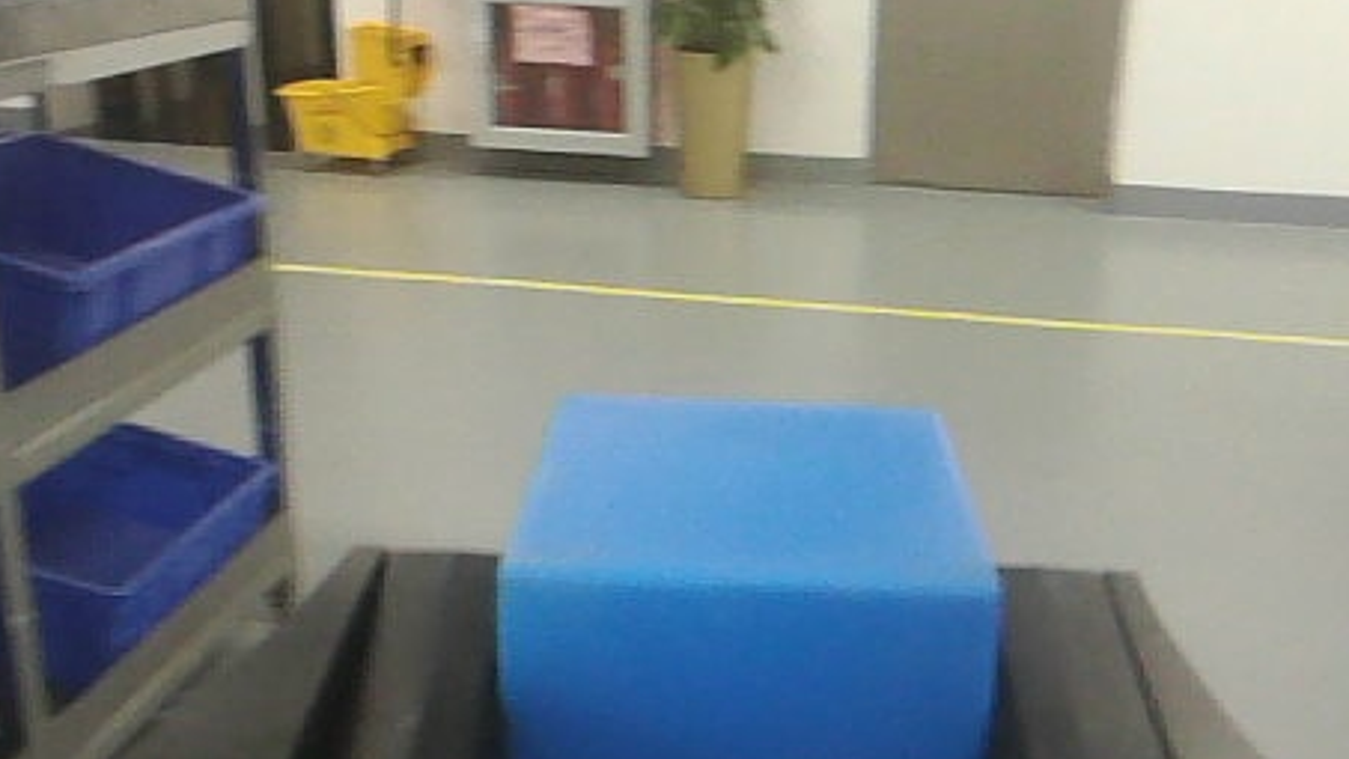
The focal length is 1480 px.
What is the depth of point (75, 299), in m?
1.663
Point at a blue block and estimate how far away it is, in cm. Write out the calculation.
Position in the image: (748, 590)
Edge pixels: (503, 686), (988, 702)
Size in pixels = sqrt((988 - 503)^2 + (702 - 686)^2) = 485 px
Real size: about 3.2 cm
Depth = focal length * real size / size in pixels = 1480 * 3.2 / 485 = 9.8 cm
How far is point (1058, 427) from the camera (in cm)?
302.2
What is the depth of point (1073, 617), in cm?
10.1
